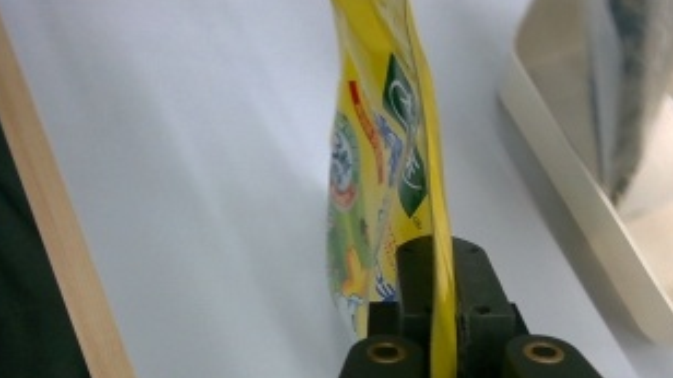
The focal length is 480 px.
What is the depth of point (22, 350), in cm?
31.6
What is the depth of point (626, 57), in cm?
20.0
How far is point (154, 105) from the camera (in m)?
0.310
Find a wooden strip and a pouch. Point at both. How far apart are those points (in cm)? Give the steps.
Wooden strip: pixel (64, 267), depth ~ 27.5 cm
Pouch: pixel (381, 147), depth ~ 13.5 cm
Gap in the image plane ~ 19.3 cm
Depth gap = 27.5 - 13.5 = 14.0 cm
Straight-line distance = sqrt(gap in the image plane**2 + depth gap**2) = sqrt(19.3**2 + 14.0**2) = 23.8 cm
